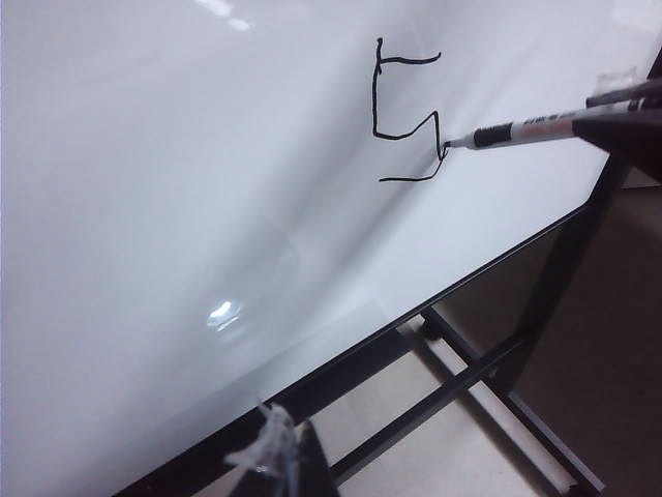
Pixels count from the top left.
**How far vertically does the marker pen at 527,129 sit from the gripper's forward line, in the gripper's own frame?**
up: 0.3 centimeters

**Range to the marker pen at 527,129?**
28.9 centimeters

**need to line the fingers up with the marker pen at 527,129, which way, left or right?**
right

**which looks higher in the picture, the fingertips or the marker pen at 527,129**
the marker pen at 527,129

